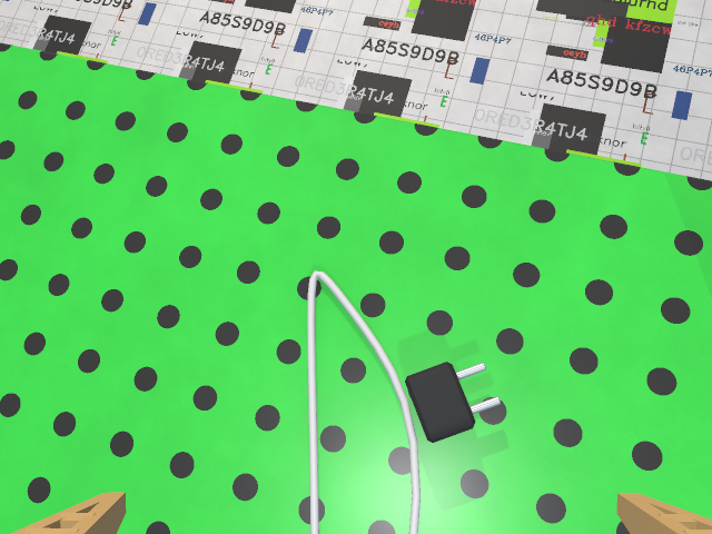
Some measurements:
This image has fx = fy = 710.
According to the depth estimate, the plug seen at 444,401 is thirty-seven centimetres from the camera.
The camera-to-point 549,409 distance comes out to thirty-eight centimetres.
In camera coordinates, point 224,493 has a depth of thirty-nine centimetres.
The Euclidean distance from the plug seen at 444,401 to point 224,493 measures thirteen centimetres.
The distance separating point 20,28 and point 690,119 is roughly one hundred fifty centimetres.
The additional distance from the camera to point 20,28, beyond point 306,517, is one hundred thirty centimetres.
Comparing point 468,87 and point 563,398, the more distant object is point 468,87.
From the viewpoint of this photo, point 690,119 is one hundred forty centimetres away.
